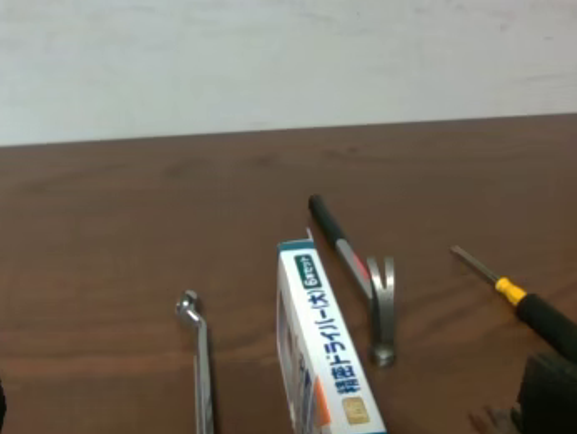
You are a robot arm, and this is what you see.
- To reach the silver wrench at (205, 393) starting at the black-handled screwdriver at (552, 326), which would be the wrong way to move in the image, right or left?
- Right.
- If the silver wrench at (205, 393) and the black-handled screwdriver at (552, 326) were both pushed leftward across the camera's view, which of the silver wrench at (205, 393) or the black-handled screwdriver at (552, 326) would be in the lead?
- The silver wrench.
